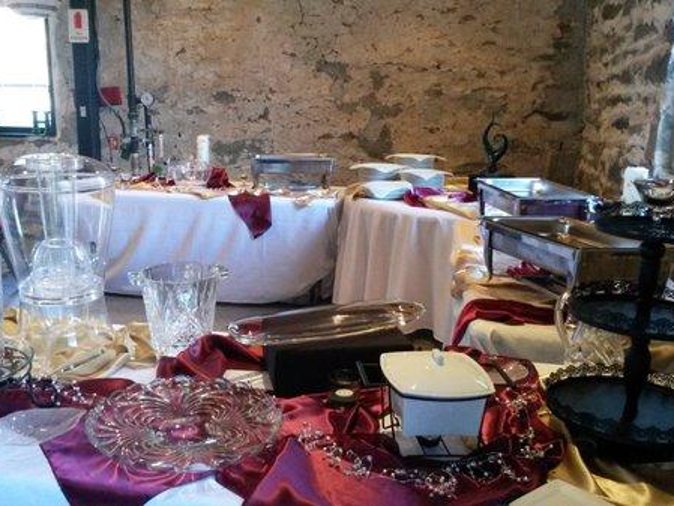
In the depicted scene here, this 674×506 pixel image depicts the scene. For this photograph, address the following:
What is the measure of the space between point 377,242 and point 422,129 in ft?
4.63

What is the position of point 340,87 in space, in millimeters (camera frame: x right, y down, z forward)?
(16, -996, 3810)

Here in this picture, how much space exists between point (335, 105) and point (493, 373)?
3.05 metres

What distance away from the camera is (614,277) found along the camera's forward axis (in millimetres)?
1317

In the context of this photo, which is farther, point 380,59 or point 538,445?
point 380,59

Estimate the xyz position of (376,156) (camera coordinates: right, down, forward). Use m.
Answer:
(0.24, -0.60, 3.93)

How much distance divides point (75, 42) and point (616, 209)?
3.57 m

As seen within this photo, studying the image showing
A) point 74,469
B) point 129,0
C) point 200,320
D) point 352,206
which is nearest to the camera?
point 74,469

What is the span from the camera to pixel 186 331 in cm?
107

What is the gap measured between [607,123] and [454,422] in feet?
9.00

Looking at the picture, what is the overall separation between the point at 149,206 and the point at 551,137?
2.36 m

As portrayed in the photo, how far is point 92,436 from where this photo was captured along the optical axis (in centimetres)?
77

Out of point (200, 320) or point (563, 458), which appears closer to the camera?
point (563, 458)

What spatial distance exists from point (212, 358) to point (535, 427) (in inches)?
19.7

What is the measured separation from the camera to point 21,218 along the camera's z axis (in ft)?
3.76

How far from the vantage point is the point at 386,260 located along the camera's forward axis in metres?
2.67

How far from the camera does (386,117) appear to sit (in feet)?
12.6

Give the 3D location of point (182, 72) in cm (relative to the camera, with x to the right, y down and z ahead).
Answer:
(-95, -111, 383)

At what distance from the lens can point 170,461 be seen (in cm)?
73

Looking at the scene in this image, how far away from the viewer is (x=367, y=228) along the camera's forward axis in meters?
2.76

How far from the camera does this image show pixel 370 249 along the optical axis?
2.72 meters

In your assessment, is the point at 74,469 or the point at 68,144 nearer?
the point at 74,469

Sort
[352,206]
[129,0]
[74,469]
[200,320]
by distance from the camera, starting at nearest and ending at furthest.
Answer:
[74,469] < [200,320] < [352,206] < [129,0]
